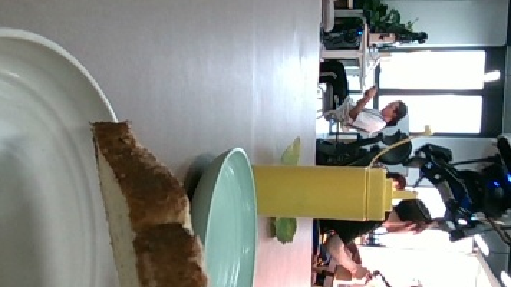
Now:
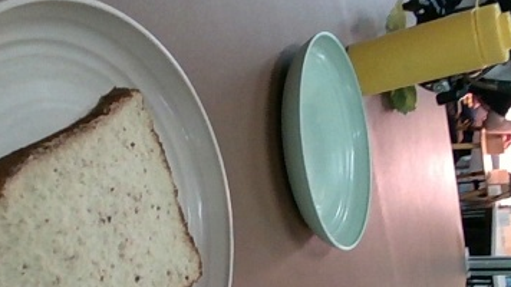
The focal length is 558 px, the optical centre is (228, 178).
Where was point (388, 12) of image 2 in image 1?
[285, 147]
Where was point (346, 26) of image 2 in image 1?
[251, 149]
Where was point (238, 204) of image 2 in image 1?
out of view
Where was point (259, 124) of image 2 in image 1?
hidden
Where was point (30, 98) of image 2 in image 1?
out of view
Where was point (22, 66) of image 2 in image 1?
out of view
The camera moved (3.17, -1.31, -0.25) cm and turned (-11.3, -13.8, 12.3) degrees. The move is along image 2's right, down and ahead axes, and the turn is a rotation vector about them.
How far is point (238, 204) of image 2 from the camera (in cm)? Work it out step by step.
Match in image 1: out of view, so can't triangulate
Estimated depth ≈ 39.2 cm
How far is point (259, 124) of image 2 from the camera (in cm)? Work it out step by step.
Match in image 1: hidden, so can't triangulate
Estimated depth ≈ 43.4 cm
